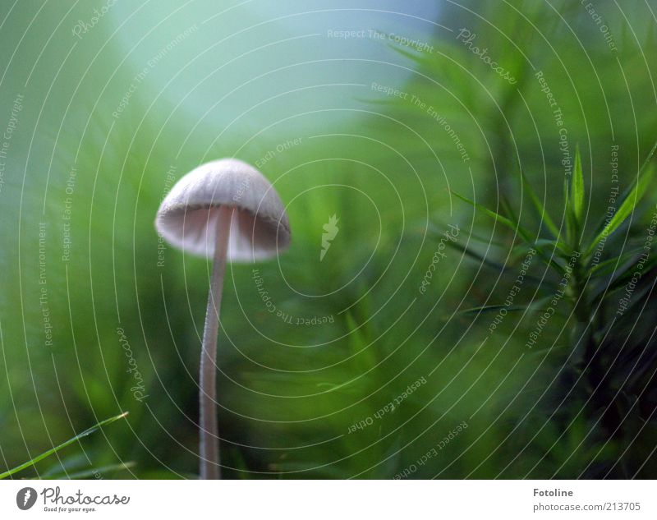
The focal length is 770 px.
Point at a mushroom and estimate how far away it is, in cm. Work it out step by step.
Pixel: (222, 235)
Opposite edges: (204, 476), (229, 158)
Span in pixels = √((229 − 204)² + (476 − 158)²) = 319 px
True span ≈ 2.8 cm
Distance from the camera = focal length × true span / span in pixels = 770 × 2.8 / 319 = 6.8 cm
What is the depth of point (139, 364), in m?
0.070
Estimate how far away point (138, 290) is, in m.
0.070
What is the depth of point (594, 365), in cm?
7.0
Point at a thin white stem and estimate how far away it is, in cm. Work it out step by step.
Pixel: (211, 356)
Opposite edges: (206, 477), (221, 206)
Span in pixels = √((221 − 206)² + (477 − 206)²) = 271 px
True span ≈ 2.5 cm
Distance from the camera = focal length × true span / span in pixels = 770 × 2.5 / 271 = 7.1 cm
